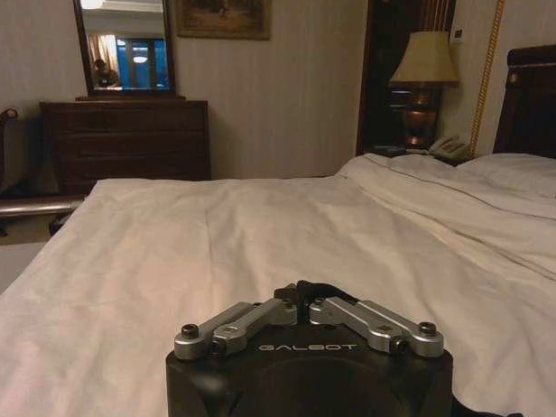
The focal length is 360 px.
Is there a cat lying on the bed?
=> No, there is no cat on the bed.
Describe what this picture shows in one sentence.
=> A black and silver gripper is in front of a bed with white bedding in a room with a dark wooden dresser, a mirror, a framed picture, a lamp and a telephone.
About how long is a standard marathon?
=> About 42 kilometres
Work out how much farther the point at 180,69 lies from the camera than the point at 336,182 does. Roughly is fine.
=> Estimated 1.5 m.
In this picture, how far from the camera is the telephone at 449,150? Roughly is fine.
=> I'd say 2.1 m.
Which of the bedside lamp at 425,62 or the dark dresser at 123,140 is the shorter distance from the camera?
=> Going with the bedside lamp.
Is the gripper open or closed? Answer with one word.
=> Closed
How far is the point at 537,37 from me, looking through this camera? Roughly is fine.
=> Close to 1.8 m.
